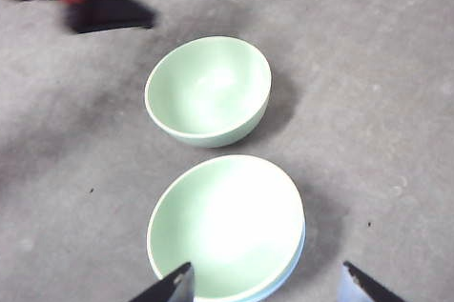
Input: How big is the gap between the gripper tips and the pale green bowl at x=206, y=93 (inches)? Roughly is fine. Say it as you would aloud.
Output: sixteen inches
